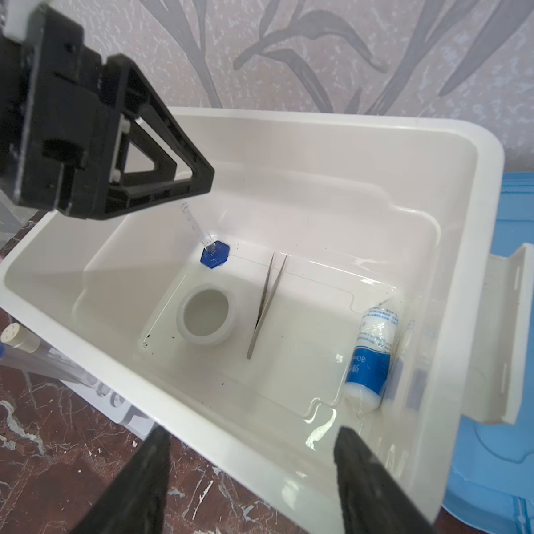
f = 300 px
1. If you push the small white blue-labelled bottle located at (379, 323) sideways from its left side, as seen from the camera, does it move toward the gripper or away from the gripper?
Away from the gripper
2. Is it false that the small white blue-labelled bottle located at (379, 323) sits right of the photo's centre?
No
